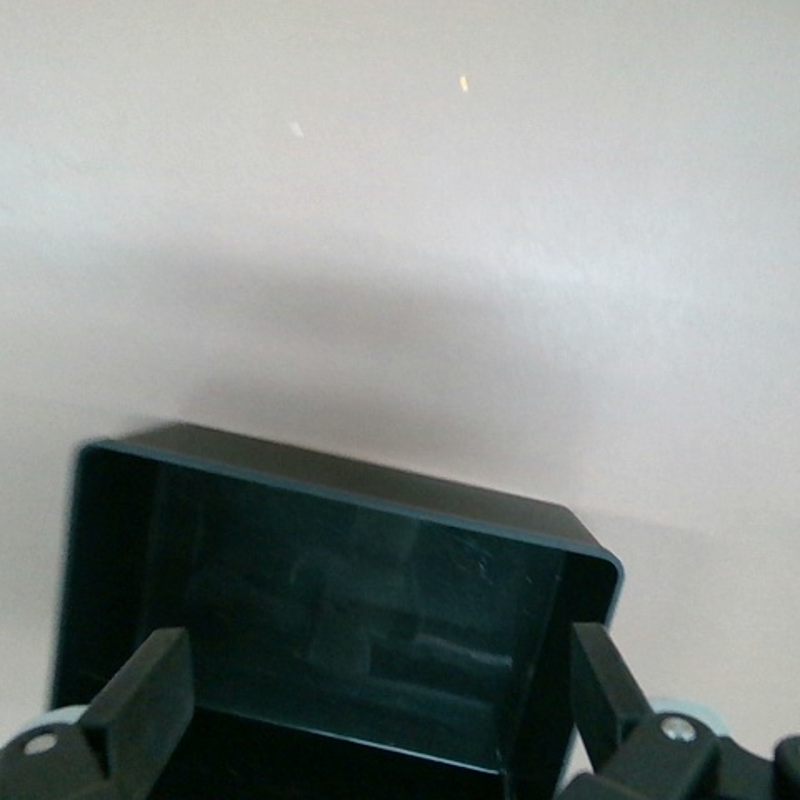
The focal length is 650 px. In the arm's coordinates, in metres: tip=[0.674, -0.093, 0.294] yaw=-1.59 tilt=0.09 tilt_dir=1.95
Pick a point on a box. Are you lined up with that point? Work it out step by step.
Box: at (335, 617)
Going straight down, the gripper lands at: (438, 424)
Gap right in the image ≈ -0.075 m
Gap up in the image ≈ -0.139 m
Image right, in the arm's axes = (cos(yaw), sin(yaw)) = (cos(-1.59), sin(-1.59)) = (-0.019, -1.000)
Image up, in the arm's axes = (-sin(yaw), cos(yaw)) = (1.000, -0.019)
Move = gap right * image right + gap up * image up = -0.075 * (-0.019, -1.000) + (-0.139) * (1.000, -0.019) = (-0.138, 0.078) m
New position = tip + move = (0.674, -0.093) + (-0.138, 0.078) = (0.536, -0.015) m
Length of the move = sqrt((-0.138)^2 + 0.078^2) = 0.159 m
Lined up (within 0.02 m)? 0.159 >= 0.02, so no
